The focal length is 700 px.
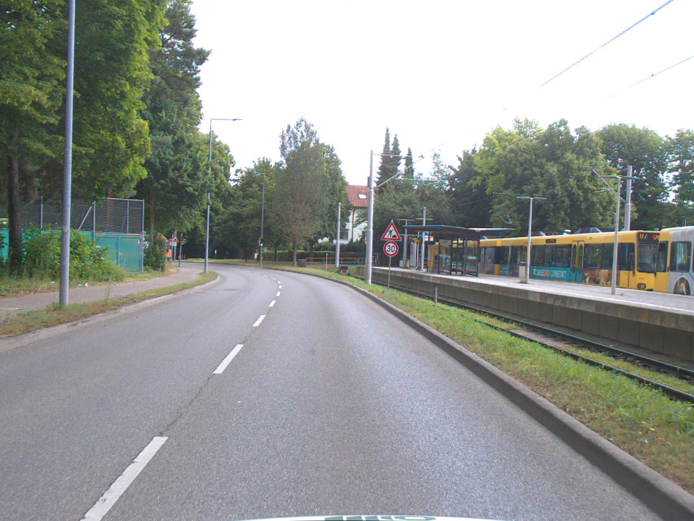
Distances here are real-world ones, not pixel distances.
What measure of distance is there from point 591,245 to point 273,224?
41.4 metres

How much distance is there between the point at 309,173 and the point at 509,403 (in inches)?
2464

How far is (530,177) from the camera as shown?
6592cm

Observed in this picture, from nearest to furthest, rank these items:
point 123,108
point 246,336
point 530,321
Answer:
point 246,336
point 123,108
point 530,321

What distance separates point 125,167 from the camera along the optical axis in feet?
72.8

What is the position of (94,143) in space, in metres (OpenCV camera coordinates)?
(-7.64, -3.38, 21.13)

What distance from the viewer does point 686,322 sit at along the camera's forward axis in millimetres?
15111

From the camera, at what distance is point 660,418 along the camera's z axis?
612cm

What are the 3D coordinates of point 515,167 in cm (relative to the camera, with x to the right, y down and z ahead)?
(1582, -829, 6588)

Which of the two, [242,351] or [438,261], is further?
[438,261]

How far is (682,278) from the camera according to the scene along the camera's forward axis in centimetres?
2679

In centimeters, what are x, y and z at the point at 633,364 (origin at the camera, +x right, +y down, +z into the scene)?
(607, 210, 1487)

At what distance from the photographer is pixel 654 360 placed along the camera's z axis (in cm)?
1515

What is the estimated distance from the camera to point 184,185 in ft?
139

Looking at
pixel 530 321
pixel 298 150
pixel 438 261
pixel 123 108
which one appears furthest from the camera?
pixel 298 150

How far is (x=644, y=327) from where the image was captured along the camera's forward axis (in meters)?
18.3

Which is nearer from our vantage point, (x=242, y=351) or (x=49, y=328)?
(x=242, y=351)

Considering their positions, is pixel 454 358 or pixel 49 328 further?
pixel 49 328

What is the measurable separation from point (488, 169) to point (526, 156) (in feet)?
34.6

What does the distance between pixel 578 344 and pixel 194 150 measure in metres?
30.6

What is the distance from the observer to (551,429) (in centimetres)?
627

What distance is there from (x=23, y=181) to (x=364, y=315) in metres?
20.7

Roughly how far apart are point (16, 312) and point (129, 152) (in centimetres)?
783
